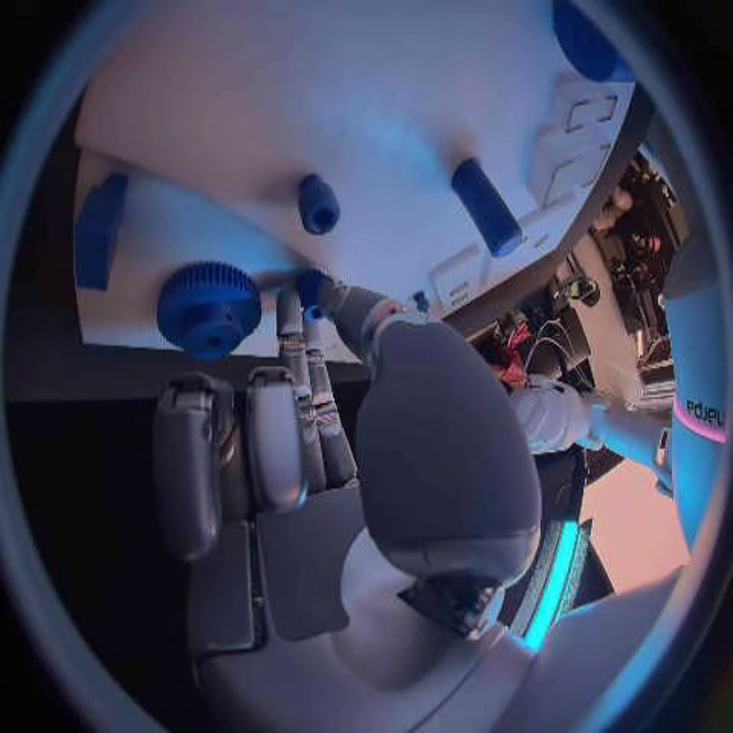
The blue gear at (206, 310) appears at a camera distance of 8.6 centimetres.
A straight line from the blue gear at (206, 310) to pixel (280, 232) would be 4.9 centimetres long.
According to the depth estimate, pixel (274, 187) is 6.1 centimetres from the camera.
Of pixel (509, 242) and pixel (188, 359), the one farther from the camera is pixel (188, 359).
